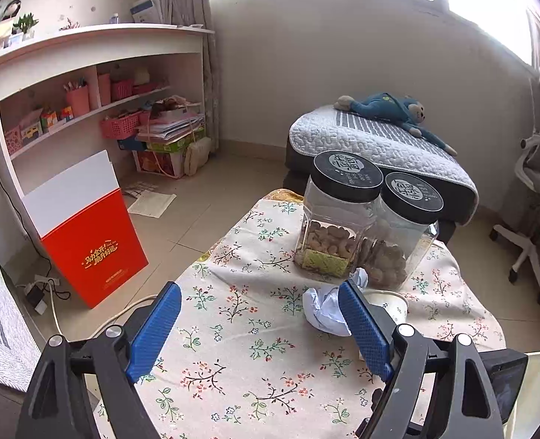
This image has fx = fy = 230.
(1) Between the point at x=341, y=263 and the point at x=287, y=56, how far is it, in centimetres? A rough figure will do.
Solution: roughly 104 cm
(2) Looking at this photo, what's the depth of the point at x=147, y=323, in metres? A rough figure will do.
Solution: roughly 0.08 m
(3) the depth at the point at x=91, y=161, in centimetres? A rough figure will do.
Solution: roughly 39 cm
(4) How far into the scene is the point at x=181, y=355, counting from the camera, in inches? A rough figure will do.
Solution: roughly 9 in
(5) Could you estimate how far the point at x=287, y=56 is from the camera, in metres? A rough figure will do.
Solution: roughly 0.91 m
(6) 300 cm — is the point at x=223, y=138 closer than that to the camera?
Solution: yes
